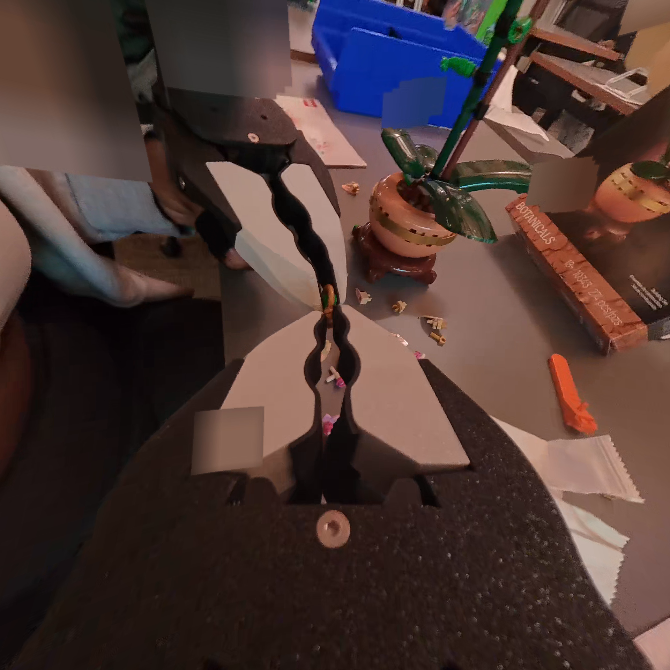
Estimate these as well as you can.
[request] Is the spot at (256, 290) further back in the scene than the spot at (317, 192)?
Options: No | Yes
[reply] Yes
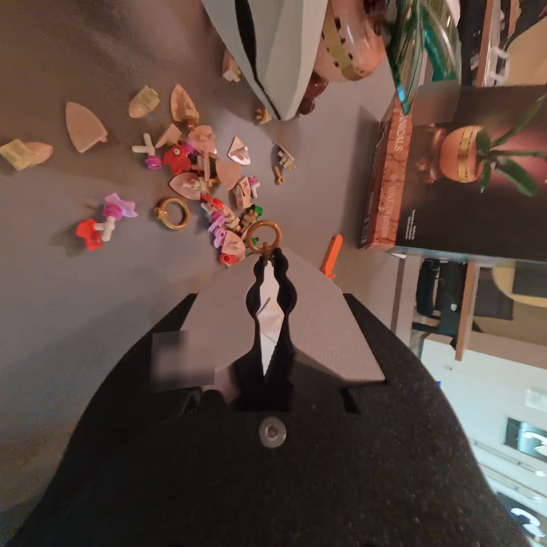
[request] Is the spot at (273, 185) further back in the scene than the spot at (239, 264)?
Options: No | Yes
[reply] Yes
